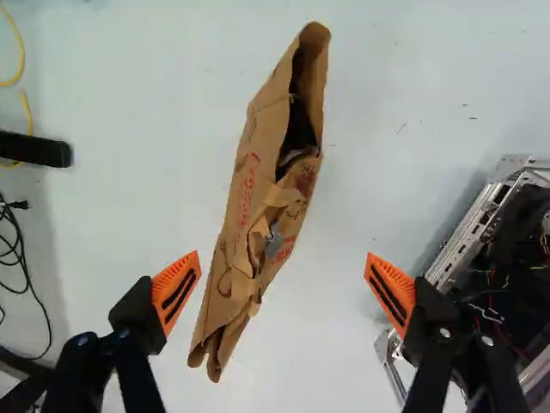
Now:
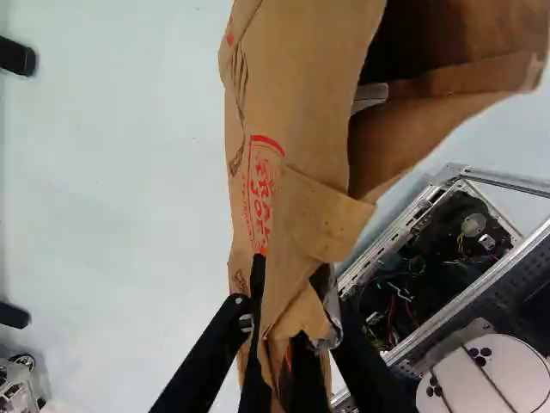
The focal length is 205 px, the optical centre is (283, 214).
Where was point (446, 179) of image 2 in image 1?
[508, 174]
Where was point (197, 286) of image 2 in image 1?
[251, 334]
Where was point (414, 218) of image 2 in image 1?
[480, 223]
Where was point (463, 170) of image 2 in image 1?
[527, 161]
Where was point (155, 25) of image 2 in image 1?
[171, 96]
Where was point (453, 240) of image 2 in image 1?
[536, 242]
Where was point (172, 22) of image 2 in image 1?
[186, 90]
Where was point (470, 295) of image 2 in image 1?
out of view
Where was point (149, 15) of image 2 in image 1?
[164, 88]
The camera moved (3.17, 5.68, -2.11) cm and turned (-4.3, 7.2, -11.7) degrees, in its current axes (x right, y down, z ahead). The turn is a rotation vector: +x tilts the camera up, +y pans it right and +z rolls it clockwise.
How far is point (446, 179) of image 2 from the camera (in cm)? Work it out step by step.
Same point in image 1: (508, 174)
Lens distortion: too large to triangulate
Depth ≈ 47.3 cm
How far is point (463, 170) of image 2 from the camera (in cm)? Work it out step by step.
Same point in image 1: (527, 161)
Lens distortion: too large to triangulate
Depth ≈ 44.1 cm
